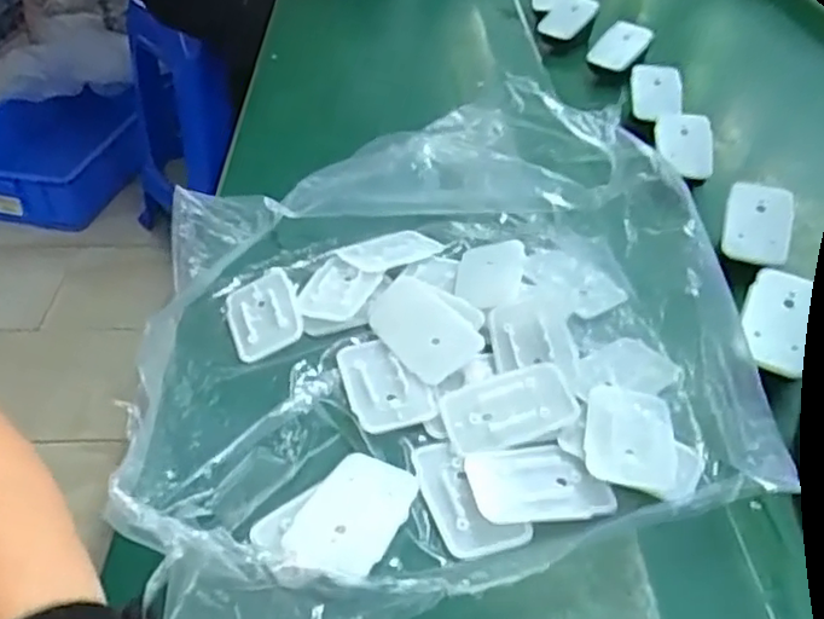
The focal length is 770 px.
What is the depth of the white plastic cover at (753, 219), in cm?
51.0
